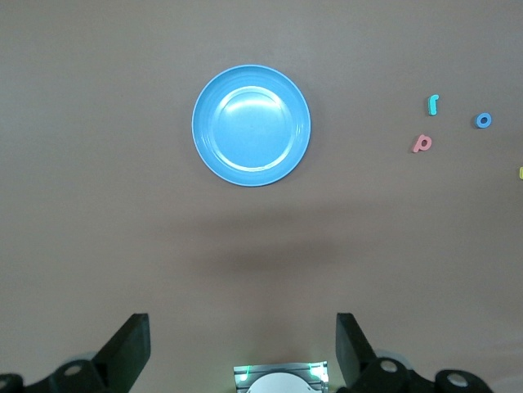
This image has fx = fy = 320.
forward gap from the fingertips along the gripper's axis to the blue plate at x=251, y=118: 39.4 cm
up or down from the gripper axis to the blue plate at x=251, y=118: up
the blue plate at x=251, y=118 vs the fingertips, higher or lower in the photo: higher
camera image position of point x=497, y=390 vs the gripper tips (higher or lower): lower
